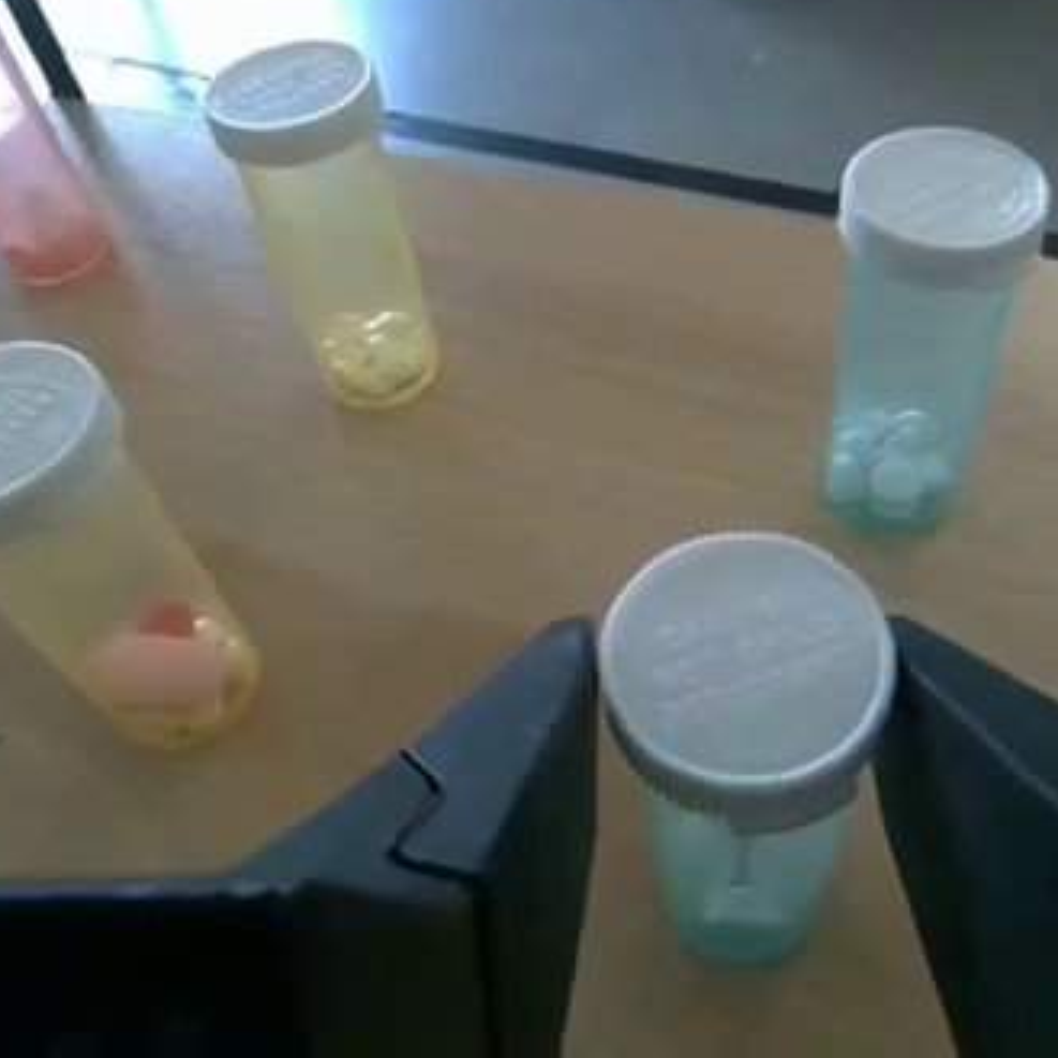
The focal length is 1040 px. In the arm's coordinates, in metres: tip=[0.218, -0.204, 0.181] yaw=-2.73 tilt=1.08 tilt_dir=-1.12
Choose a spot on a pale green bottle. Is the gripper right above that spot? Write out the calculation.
Pale green bottle: at (744, 744)
Where the gripper would land: (748, 657)
Gap right in the image ≈ -0.001 m
Gap up in the image ≈ -0.017 m
Image right, in the arm's axes = (cos(yaw), sin(yaw)) = (cos(-2.73), sin(-2.73)) = (-0.916, -0.400)
Image up, in the arm's axes = (-sin(yaw), cos(yaw)) = (0.400, -0.916)
Move = gap right · image right + gap up · image up = -0.001 · (-0.916, -0.400) + (-0.017) · (0.400, -0.916) = (-0.006, 0.016) m
Target = tip + move = (0.218, -0.204) + (-0.006, 0.016) = (0.212, -0.188) m
Distance to move = √((-0.006)² + 0.016²) = 0.017 m
Lined up (within 0.02 m)? 0.017 < 0.02, so yes
